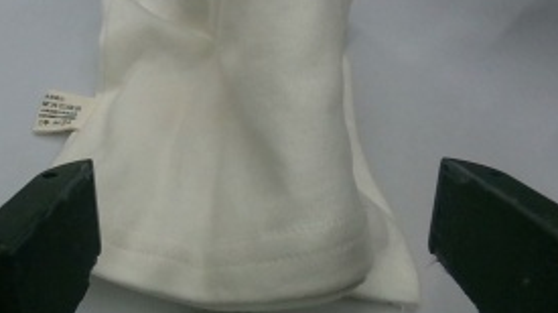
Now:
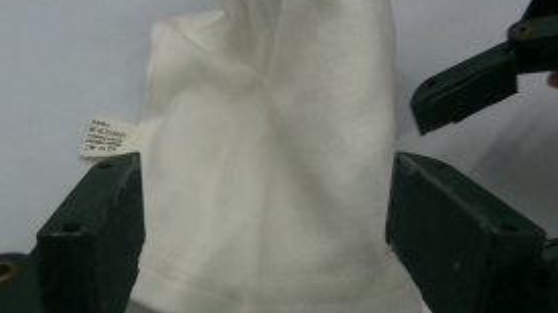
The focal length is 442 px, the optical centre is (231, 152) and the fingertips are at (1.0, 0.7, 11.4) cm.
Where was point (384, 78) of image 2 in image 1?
[328, 30]
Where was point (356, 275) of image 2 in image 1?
[304, 230]
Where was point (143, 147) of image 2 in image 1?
[98, 118]
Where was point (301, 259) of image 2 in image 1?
[251, 218]
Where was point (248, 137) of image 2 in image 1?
[203, 103]
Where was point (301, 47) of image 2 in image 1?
[245, 4]
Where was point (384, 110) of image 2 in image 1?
[330, 64]
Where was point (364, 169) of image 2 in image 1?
[308, 123]
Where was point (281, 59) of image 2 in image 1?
[227, 19]
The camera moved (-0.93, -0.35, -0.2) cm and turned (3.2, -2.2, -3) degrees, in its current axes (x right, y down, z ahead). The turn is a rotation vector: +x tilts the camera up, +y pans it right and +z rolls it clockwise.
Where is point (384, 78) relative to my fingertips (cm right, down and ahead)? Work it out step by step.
Match in image 1: (328, 30)
Lens distortion: small
Corrected for the turn = (328, 30) rotated by (-3.2, 2.2, 3) degrees = (350, 61)
Shift in x = 350 − 384 = -34 px
Pixels from centre = 350 − 231 = 119 px
Depth = (focal length × move right − pixels from centre × move ahead) ÷ shift = (442 × (-0.93) − 119 × (-0.2)) ÷ (-34) = (-411.06 − (-23.8)) ÷ (-34) = -387.26 ÷ (-34) = 11.4 cm
Right of the camera = (x − centre x) × depth ÷ focal length = (384 − 231) × 11.4 ÷ 442 = 3.9 cm
Down from the camera = (y − centre y) × depth ÷ focal length = (78 − 152) × 11.4 ÷ 442 = -1.9 cm
From the fingertips = (right, down, depth) − fingertips = (3.9, -1.9, 11.4) − (1.0, 0.7, 11.4) = (2.9, -2.6, 0.0) cm
Between the fingers? no
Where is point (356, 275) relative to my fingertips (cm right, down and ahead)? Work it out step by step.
Match in image 1: (304, 230)
Lens distortion: small
Corrected for the turn = (304, 230) rotated by (-3.2, 2.2, 3) degrees = (318, 261)
Shift in x = 318 − 356 = -38 px
Pixels from centre = 318 − 231 = 87 px
Depth = (focal length × move right − pixels from centre × move ahead) ÷ shift = (442 × (-0.93) − 87 × (-0.2)) ÷ (-38) = (-411.06 − (-17.4)) ÷ (-38) = -393.66 ÷ (-38) = 10.4 cm
Right of the camera = (x − centre x) × depth ÷ focal length = (356 − 231) × 10.4 ÷ 442 = 2.9 cm
Down from the camera = (y − centre y) × depth ÷ focal length = (275 − 152) × 10.4 ÷ 442 = 2.9 cm
From the fingertips = (right, down, depth) − fingertips = (2.9, 2.9, 10.4) − (1.0, 0.7, 11.4) = (1.9, 2.2, -1.0) cm
Between the fingers? maybe
